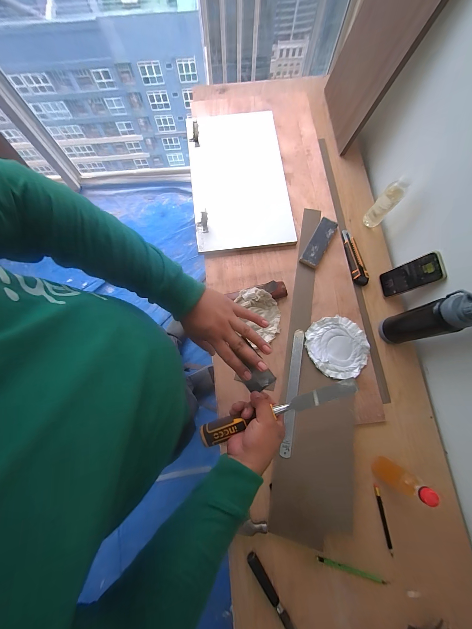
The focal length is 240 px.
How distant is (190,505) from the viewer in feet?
1.06

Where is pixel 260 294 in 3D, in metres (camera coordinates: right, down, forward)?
(0.071, -0.057, 0.694)

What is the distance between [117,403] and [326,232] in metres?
0.77

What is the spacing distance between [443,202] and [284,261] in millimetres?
477

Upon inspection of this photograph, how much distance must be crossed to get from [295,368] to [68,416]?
58.8 cm

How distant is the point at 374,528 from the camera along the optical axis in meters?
0.59

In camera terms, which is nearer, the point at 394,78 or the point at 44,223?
the point at 44,223

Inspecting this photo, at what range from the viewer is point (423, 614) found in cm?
55.4

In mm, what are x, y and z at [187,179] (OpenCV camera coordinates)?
(-318, -883, 1568)

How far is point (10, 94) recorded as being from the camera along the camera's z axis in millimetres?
1049

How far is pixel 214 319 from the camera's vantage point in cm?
37.9

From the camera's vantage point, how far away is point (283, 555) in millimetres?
580

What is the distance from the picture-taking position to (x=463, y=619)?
21.49 inches

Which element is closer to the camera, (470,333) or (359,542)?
(359,542)

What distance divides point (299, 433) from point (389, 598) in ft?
1.33

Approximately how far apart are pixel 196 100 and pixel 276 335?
98.6 centimetres

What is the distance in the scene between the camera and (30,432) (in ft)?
0.51

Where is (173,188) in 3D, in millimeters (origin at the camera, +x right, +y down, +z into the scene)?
(-408, -814, 1555)

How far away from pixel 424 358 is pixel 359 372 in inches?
8.72

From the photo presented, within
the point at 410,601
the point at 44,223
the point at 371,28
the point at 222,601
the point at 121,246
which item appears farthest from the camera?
the point at 222,601

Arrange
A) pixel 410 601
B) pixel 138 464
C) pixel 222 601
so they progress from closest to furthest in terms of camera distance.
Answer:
pixel 138 464, pixel 410 601, pixel 222 601

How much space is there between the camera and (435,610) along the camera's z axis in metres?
0.56

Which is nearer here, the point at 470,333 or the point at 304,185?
the point at 470,333
